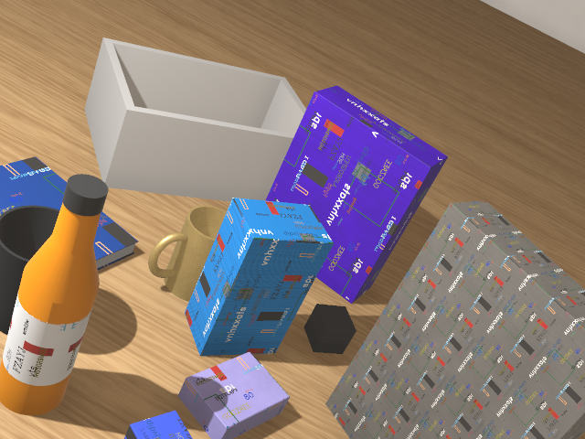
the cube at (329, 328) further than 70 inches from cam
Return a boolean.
false

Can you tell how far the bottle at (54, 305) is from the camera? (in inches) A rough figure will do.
22 inches

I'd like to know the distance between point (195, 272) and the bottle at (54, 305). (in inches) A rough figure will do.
10 inches

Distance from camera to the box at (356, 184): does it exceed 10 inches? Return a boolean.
true

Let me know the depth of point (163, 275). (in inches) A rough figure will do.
31 inches

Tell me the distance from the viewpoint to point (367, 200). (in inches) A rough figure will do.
35 inches

